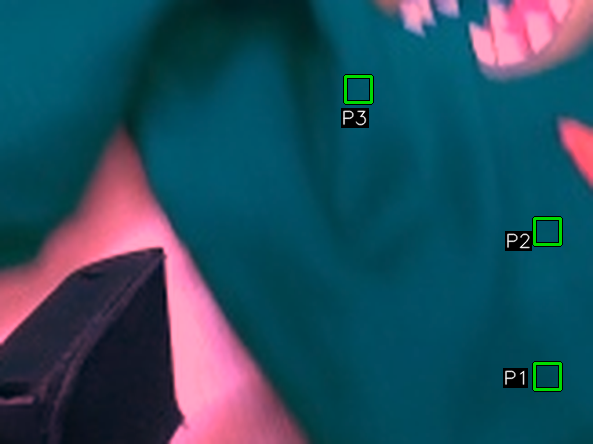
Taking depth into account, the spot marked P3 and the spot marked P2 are 40 millimeters apart.
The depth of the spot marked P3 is 137 millimeters.
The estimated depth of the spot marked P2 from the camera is 128 millimeters.
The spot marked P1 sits 117 millimeters from the camera.
